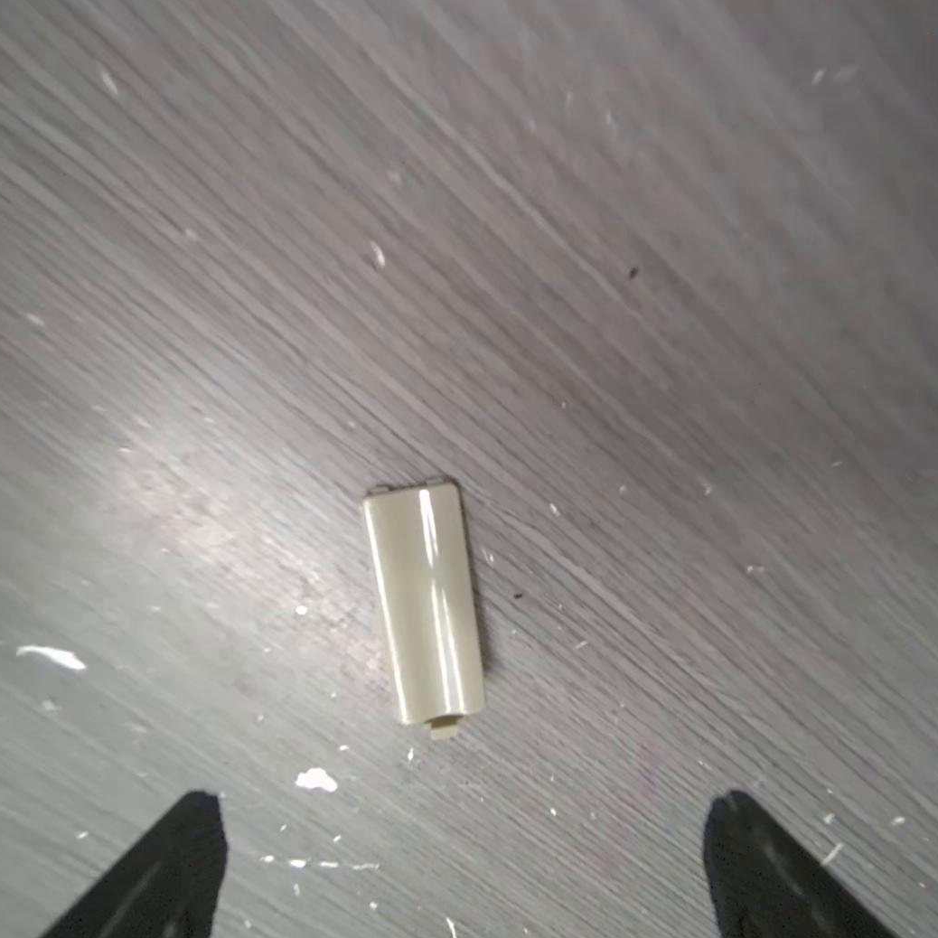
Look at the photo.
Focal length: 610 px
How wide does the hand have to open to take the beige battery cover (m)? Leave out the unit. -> 0.02
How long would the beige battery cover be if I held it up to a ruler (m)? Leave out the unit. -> 0.06
